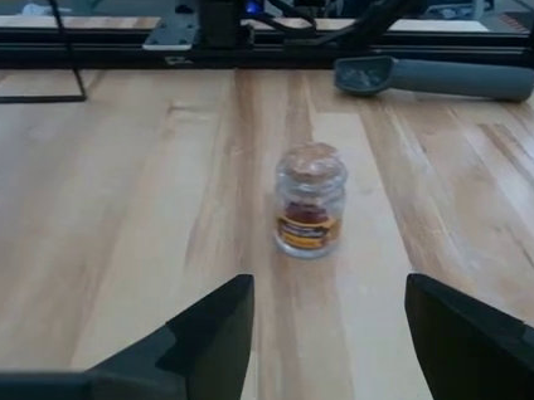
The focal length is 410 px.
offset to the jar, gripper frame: Left by 0.00 m / up by 0.01 m / forward by 0.12 m
